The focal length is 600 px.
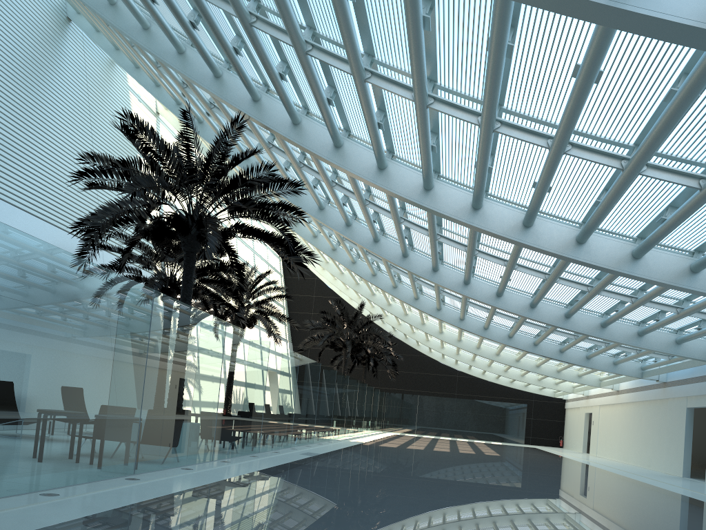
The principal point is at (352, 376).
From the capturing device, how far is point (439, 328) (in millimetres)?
27579

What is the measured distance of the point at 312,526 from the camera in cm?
616

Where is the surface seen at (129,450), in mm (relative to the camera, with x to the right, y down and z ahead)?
(-3081, 1012, 8303)

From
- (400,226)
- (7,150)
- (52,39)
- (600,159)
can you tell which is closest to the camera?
(600,159)

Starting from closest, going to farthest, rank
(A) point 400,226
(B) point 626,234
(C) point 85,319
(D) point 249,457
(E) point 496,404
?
(C) point 85,319 → (B) point 626,234 → (D) point 249,457 → (A) point 400,226 → (E) point 496,404

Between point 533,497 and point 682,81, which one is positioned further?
point 533,497

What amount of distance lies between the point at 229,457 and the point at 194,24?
7.92 meters

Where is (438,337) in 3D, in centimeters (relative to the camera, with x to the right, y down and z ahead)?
(410, -192, 2895)

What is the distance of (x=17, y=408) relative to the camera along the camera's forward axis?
6083 millimetres

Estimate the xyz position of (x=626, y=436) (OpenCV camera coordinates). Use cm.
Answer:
(1181, 257, 2597)

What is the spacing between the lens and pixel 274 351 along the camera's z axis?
47.8 feet

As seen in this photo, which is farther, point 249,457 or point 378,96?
point 249,457

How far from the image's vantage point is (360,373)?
42277mm

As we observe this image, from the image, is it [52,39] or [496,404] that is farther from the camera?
[496,404]

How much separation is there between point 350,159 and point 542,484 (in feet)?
25.9

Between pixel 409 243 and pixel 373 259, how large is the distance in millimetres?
3530

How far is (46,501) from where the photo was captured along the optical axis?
6.04m

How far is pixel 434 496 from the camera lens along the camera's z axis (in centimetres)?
943

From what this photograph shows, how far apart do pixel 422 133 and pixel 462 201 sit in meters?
2.31

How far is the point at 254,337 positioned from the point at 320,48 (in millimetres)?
6219

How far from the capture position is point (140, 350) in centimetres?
838

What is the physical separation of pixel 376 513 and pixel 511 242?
19.6 feet

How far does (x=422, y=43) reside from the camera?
674cm
